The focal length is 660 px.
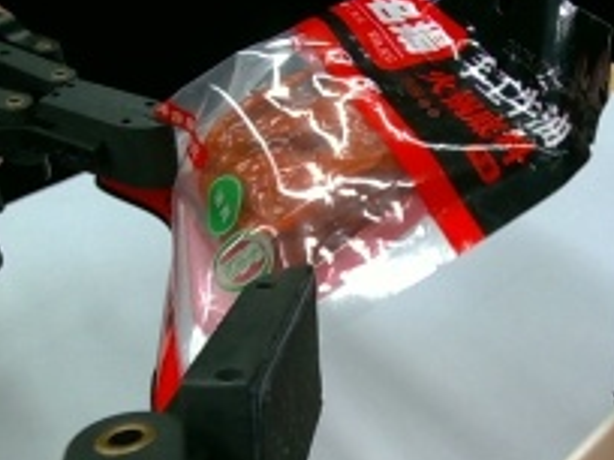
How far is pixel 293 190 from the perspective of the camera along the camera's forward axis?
17.3 centimetres

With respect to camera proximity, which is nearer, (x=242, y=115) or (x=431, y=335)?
(x=242, y=115)

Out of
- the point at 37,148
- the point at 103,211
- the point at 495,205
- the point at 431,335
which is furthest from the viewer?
the point at 103,211

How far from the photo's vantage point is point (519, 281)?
0.345m

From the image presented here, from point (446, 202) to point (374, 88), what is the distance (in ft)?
0.142

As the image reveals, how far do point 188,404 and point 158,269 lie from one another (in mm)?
379

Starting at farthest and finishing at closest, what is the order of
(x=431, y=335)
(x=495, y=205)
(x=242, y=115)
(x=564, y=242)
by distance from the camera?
(x=564, y=242), (x=431, y=335), (x=242, y=115), (x=495, y=205)

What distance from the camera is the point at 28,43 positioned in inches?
9.61

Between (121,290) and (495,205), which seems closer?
(495,205)

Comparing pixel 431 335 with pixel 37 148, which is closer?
pixel 37 148

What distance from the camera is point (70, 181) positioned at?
0.568 metres

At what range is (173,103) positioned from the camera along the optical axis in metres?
0.212

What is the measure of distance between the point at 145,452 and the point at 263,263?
10.6 centimetres

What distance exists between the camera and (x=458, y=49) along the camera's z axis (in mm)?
187

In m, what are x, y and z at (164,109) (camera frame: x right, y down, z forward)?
(-0.042, -0.036, 0.212)

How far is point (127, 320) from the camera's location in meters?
0.404

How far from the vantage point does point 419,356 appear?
0.321 m

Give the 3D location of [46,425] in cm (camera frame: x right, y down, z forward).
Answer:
(-13.0, 10.0, 35.2)

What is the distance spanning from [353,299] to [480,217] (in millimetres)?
37

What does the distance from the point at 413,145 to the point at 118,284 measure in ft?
1.016

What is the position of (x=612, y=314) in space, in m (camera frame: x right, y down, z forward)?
(0.153, 0.042, 0.308)

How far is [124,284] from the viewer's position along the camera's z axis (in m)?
0.435

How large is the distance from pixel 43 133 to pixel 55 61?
1.53 inches
